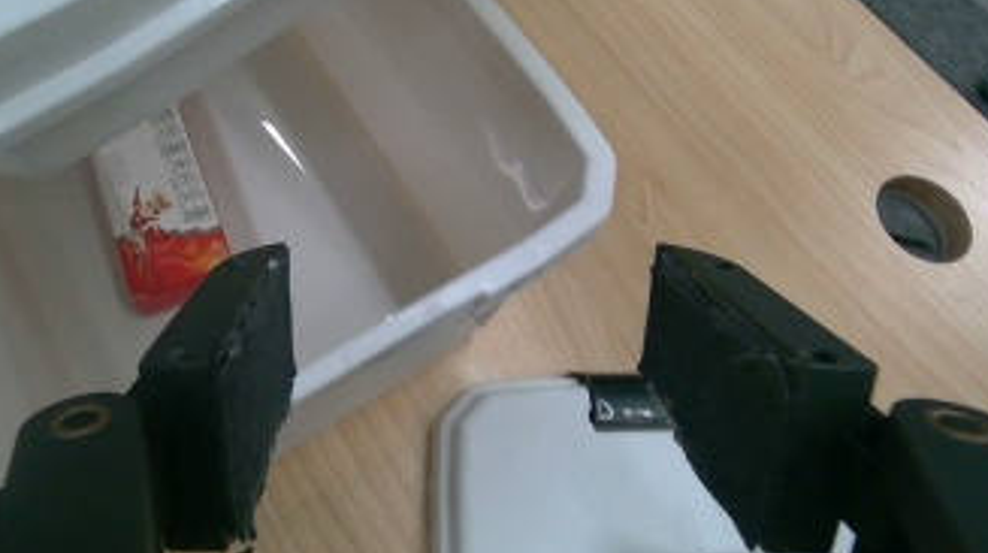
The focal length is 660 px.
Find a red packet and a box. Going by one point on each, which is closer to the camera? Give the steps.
Red packet: pixel (170, 243), depth ~ 25.7 cm
Box: pixel (403, 149), depth ~ 30.4 cm
Comparison: 25.7 < 30.4
Closer: red packet
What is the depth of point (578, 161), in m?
0.17
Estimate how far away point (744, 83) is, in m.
0.36
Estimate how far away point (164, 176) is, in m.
0.27
